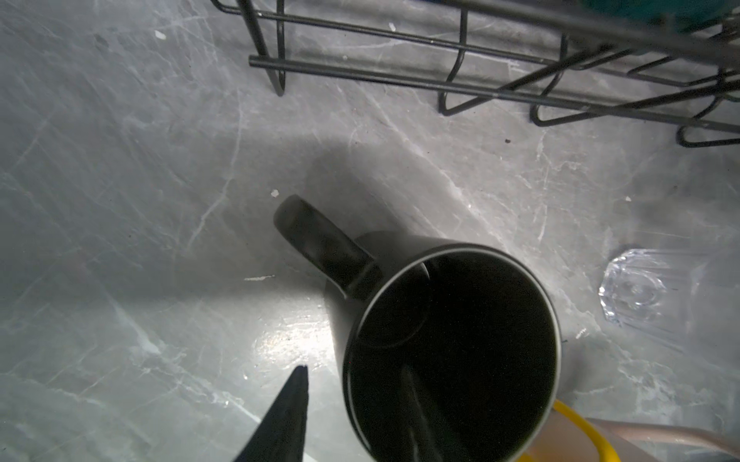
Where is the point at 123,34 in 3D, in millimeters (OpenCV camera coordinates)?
(-130, -105, 145)

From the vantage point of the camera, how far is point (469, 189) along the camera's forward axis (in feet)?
0.621

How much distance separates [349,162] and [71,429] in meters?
0.224

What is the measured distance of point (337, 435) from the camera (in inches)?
7.15

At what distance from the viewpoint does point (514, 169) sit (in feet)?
0.641

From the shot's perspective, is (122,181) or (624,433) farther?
(624,433)

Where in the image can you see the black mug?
(452, 351)

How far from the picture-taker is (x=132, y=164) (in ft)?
0.490

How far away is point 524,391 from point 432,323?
0.239ft

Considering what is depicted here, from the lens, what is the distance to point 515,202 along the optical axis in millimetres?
197

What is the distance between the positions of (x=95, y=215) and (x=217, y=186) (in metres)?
0.068

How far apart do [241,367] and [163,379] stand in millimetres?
46

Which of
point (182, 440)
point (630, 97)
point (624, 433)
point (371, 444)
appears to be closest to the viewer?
point (371, 444)

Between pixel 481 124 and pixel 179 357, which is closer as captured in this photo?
pixel 179 357

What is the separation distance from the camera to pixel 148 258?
154 millimetres

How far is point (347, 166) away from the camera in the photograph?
0.172 m

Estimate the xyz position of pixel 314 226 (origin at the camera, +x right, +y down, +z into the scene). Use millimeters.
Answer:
(-15, -2, 97)

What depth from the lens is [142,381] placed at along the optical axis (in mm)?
157
